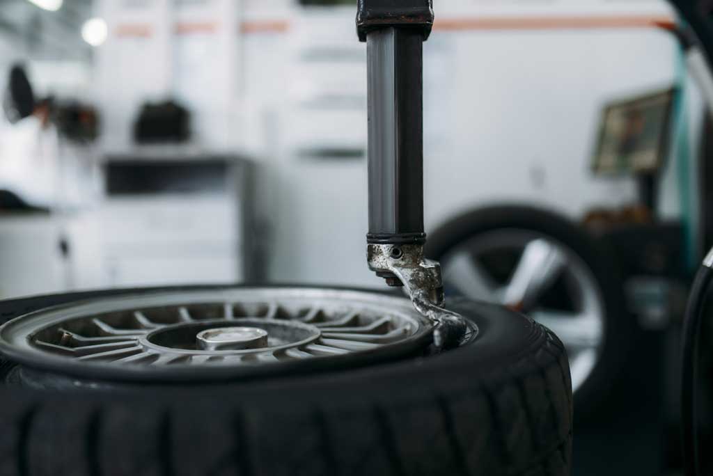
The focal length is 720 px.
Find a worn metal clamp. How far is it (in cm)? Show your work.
Position in the image: (418, 287)
Edges: (384, 244), (461, 339)
Size in the image = √((461 − 384)² + (339 − 244)²) = 122 px
Physical size ≈ 13.0 cm
Depth = focal length × physical size ÷ size in the image = 720 × 13.0 ÷ 122 = 76.7 cm
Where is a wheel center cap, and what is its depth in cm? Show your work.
Position in the image: (232, 338)
Edges: (196, 339), (267, 337)
Size in the image = √((267 − 196)² + (339 − 337)²) = 71 px
Physical size ≈ 8.1 cm
Depth = focal length × physical size ÷ size in the image = 720 × 8.1 ÷ 71 = 82.1 cm
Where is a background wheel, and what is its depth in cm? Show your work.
Position in the image: (542, 284)
Edges: (461, 216), (625, 354)
Size in the image = √((625 − 461)² + (354 − 216)²) = 214 px
Physical size ≈ 54.6 cm
Depth = focal length × physical size ÷ size in the image = 720 × 54.6 ÷ 214 = 183.7 cm
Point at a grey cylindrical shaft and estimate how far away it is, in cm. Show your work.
Position in the image: (394, 136)
Edges: (394, 27), (396, 243)
Size in the image = √((396 − 394)² + (243 − 27)²) = 216 px
Physical size ≈ 22.4 cm
Depth = focal length × physical size ÷ size in the image = 720 × 22.4 ÷ 216 = 74.7 cm
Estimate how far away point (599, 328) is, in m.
1.769
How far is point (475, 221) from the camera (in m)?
1.821
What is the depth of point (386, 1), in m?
0.738
